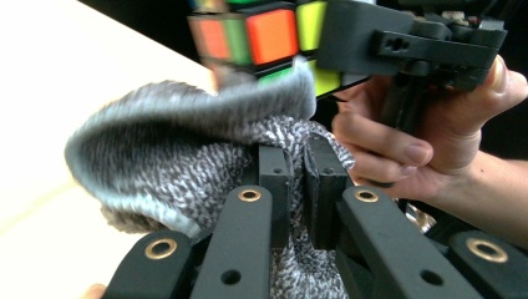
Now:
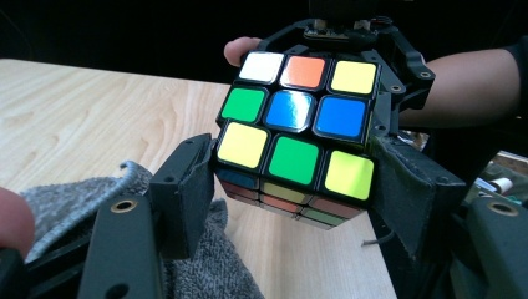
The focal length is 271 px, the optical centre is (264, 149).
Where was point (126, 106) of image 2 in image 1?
[146, 76]
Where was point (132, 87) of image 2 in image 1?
[161, 60]
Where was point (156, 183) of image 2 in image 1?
on the gripper
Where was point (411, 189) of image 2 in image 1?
on the gripper
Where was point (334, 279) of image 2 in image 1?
out of view
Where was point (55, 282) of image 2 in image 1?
on the gripper
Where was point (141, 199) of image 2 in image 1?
on the gripper
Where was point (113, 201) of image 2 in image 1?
on the gripper
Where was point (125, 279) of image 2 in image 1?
on the gripper
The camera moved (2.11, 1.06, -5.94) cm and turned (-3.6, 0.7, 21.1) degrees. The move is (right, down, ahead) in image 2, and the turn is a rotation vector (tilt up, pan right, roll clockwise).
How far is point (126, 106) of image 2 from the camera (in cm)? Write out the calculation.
Match in image 1: (146, 76)
Lens distortion: small
Without the rotation = (146, 76) rotated by (3.6, -0.7, -21.1) degrees = (119, 107)
Parallax in x = 119 - 126 = -7 px, too small to triangulate
Depth ~ 38.7 cm
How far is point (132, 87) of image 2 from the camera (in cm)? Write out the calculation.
Match in image 1: (161, 60)
Lens distortion: small
Without the rotation = (161, 60) rotated by (3.6, -0.7, -21.1) degrees = (126, 86)
Parallax in x = 126 - 132 = -6 px, too small to triangulate
Depth ~ 43.8 cm
